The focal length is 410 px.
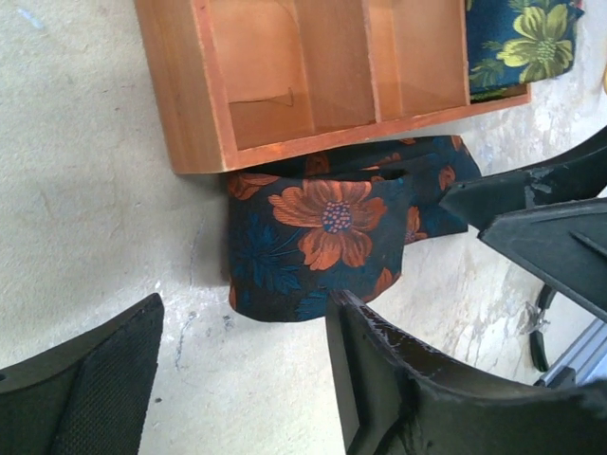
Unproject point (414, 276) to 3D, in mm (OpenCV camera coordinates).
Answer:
(84, 37, 316)

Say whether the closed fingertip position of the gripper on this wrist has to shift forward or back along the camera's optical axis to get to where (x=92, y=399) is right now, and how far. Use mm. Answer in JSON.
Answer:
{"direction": "back", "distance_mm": 62}

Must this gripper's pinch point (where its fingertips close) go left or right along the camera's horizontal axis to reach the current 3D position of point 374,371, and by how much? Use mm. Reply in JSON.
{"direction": "right", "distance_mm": 36}

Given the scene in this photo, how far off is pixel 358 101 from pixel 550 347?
47.2 cm

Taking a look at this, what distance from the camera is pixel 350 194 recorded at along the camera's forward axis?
16.4cm

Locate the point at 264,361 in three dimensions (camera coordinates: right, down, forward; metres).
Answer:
(-0.023, 0.076, 0.228)

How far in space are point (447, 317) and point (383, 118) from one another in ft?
0.60

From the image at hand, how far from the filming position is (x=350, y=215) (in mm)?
167

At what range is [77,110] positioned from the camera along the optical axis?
154 millimetres

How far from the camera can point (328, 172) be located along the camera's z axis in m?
0.23

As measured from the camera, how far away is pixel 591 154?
229 millimetres

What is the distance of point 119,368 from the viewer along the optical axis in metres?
0.10

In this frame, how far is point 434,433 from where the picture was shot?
66 millimetres

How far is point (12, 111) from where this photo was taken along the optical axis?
14.0 centimetres

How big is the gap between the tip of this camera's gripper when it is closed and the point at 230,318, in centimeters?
7.0

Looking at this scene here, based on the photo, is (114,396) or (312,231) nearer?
(114,396)

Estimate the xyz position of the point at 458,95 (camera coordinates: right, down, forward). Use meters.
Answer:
(0.092, -0.079, 0.250)

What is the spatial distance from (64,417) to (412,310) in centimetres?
27.9

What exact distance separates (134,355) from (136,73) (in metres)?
0.12

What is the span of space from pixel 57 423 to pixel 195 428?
14.8 cm

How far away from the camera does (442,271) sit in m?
0.34

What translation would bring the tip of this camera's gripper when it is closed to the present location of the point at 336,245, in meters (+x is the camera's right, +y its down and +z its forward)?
(0.032, -0.019, 0.021)

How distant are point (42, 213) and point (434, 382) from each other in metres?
0.15

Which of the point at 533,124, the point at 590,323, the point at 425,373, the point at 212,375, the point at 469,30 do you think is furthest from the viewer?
the point at 590,323

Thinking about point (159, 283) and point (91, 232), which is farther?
point (159, 283)

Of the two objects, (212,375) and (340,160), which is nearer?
(212,375)

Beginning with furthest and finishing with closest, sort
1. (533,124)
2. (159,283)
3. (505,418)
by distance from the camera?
(533,124) → (159,283) → (505,418)
